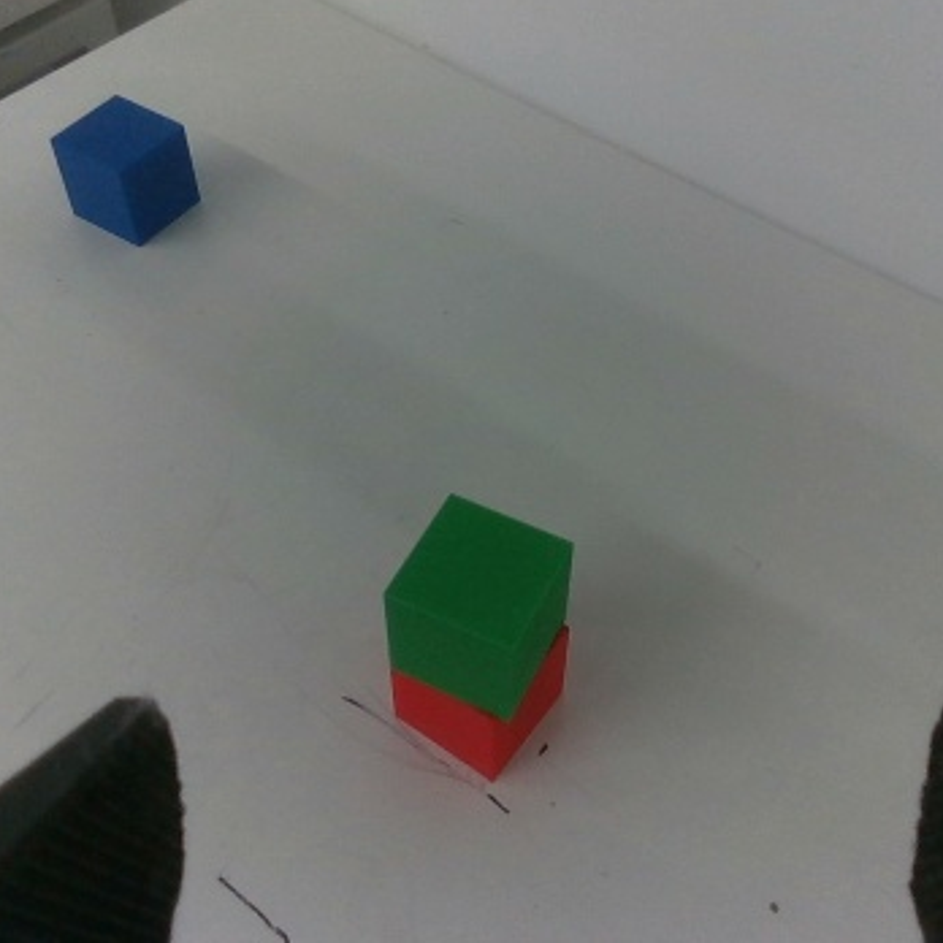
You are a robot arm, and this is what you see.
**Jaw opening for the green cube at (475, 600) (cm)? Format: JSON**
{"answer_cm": 6.0}

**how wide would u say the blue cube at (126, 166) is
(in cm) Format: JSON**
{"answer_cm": 7.7}

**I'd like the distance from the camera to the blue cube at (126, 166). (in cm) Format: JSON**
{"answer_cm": 63.7}

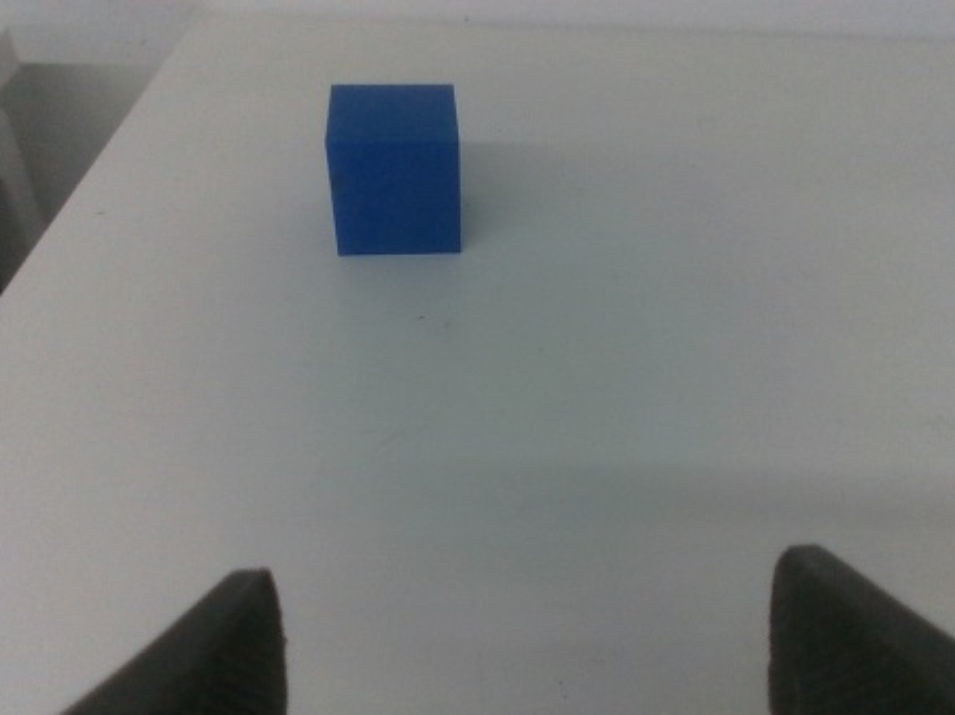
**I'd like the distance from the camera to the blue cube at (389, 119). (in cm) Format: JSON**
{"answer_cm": 37.4}

